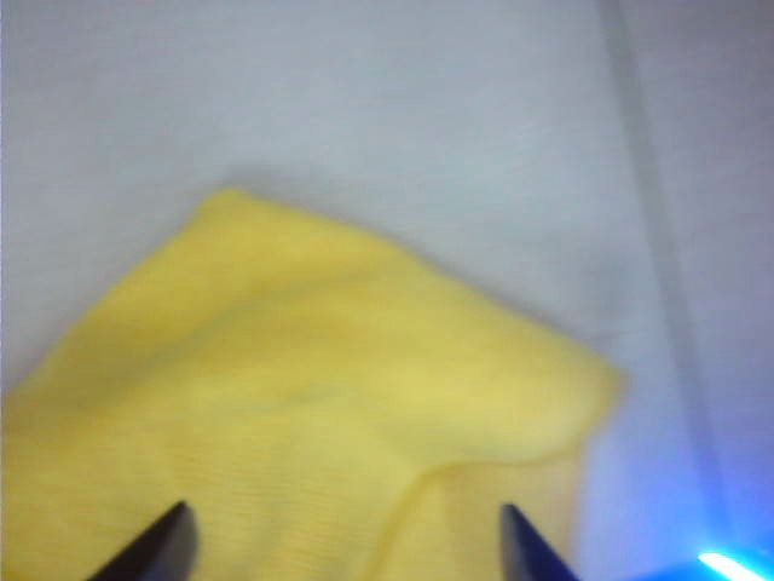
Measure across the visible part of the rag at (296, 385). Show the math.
Actual span ~ 21.5 cm
Opposite edges: (18, 385), (621, 385)
Span in pixels = 621 - 18 = 603 px
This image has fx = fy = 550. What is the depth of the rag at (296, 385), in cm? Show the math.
Distance = focal length * actual span / span in pixels = 550 * 21.5 / 603 = 19.6 cm
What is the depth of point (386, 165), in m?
0.198
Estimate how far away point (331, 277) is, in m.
0.194
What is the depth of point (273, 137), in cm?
19.2
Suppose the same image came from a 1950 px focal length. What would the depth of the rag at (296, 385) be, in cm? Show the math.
Distance = focal length * actual span / span in pixels = 1950 * 21.5 / 603 = 69.5 cm
